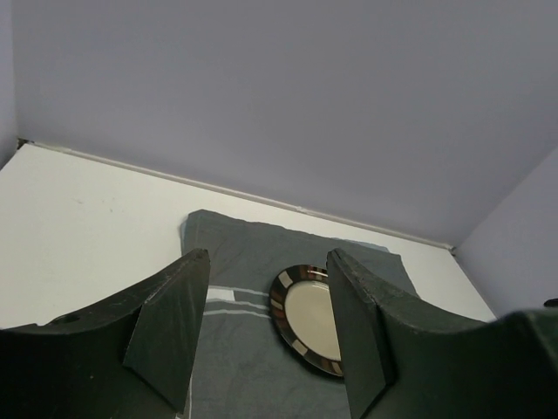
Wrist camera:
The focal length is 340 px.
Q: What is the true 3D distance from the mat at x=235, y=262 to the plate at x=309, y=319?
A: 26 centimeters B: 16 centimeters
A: B
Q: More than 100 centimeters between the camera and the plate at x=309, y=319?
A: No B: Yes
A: A
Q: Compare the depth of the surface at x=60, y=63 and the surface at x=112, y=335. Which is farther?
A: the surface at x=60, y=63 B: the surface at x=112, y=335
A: A
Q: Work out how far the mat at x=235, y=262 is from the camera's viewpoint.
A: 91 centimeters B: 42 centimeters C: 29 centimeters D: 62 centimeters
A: D
